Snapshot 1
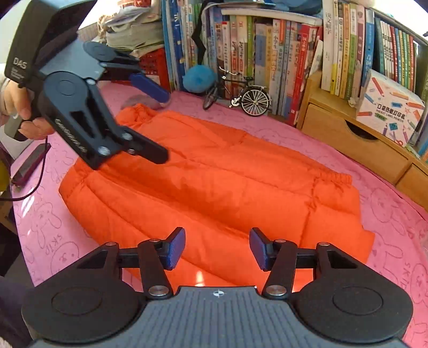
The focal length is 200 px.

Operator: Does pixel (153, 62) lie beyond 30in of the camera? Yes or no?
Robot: no
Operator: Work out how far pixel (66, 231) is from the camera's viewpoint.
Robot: 10.8in
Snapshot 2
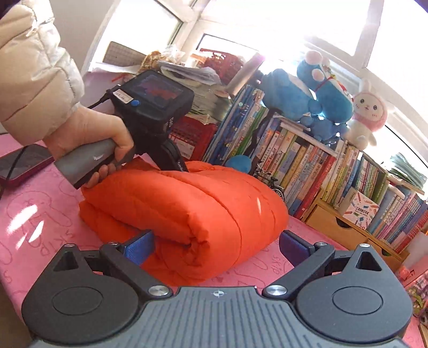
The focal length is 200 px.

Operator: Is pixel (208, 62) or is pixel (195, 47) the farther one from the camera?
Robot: pixel (195, 47)
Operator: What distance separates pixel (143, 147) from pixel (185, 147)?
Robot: 14.0in
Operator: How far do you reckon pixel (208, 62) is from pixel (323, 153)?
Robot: 17.4in
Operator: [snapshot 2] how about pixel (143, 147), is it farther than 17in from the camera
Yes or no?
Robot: no
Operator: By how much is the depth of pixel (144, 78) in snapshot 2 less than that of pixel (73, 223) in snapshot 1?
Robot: 2.7in
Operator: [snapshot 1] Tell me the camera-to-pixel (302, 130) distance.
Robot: 14.7in
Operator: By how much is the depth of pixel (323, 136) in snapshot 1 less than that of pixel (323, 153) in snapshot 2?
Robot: 7.4in
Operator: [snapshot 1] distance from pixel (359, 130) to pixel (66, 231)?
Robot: 22.1in
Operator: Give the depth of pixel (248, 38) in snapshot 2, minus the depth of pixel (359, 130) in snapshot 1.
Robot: 14.0in
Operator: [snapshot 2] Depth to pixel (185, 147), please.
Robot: 22.8in
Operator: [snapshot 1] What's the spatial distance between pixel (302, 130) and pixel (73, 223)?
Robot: 18.8in
